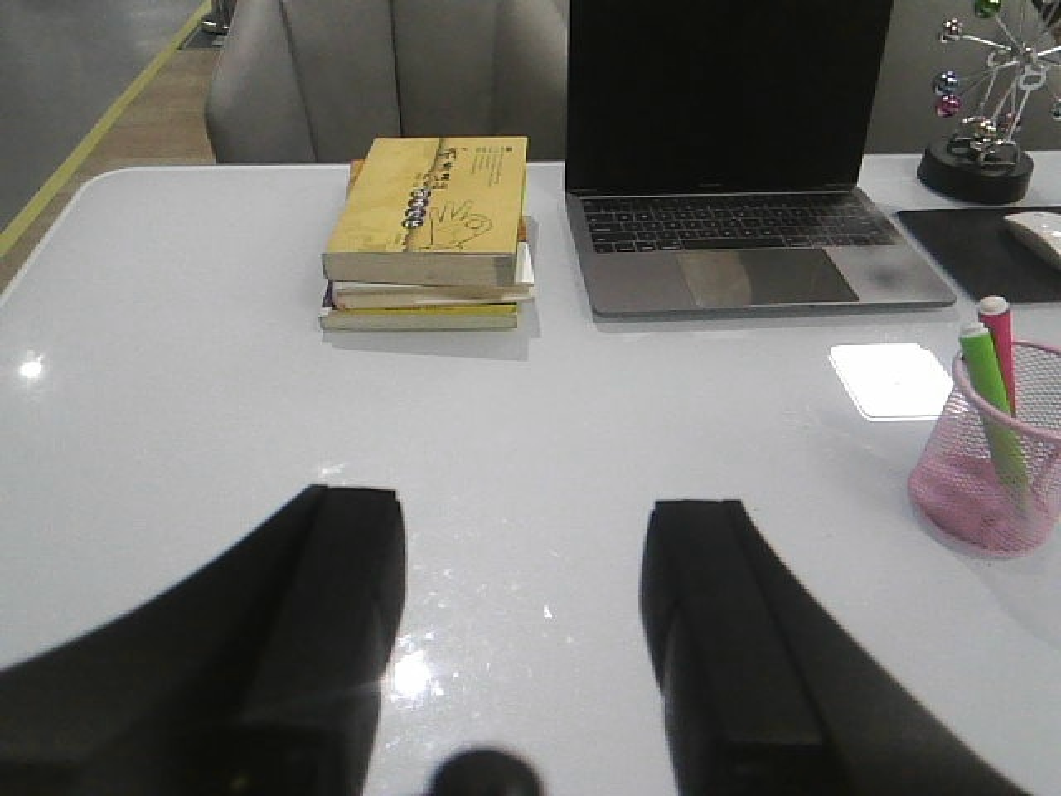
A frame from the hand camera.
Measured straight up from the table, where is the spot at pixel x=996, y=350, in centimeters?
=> 10.5 cm
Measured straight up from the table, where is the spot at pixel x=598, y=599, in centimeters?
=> 0.0 cm
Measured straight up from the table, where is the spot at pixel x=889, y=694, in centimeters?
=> 31.3 cm
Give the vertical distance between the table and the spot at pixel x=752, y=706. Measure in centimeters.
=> 31.3 cm
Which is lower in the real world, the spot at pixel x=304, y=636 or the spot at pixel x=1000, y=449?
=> the spot at pixel x=1000, y=449
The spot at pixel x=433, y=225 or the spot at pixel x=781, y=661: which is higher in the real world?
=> the spot at pixel x=781, y=661
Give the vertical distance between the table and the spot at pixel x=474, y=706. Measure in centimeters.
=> 0.0 cm
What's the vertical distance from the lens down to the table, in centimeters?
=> 38.2 cm
